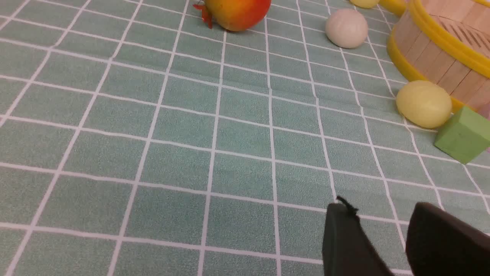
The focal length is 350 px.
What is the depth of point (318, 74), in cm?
36.9
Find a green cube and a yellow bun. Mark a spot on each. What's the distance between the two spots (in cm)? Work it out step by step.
Green cube: pixel (465, 134), depth ≈ 31.1 cm
Yellow bun: pixel (423, 103), depth ≈ 33.3 cm
Gap across the image ≈ 4.0 cm
Depth gap = 33.3 − 31.1 = 2.2 cm
Straight-line distance = √(gap across the image² + depth gap²) = √(4.0² + 2.2²) = 4.6 cm
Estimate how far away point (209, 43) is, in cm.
35.6
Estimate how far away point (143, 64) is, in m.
0.304
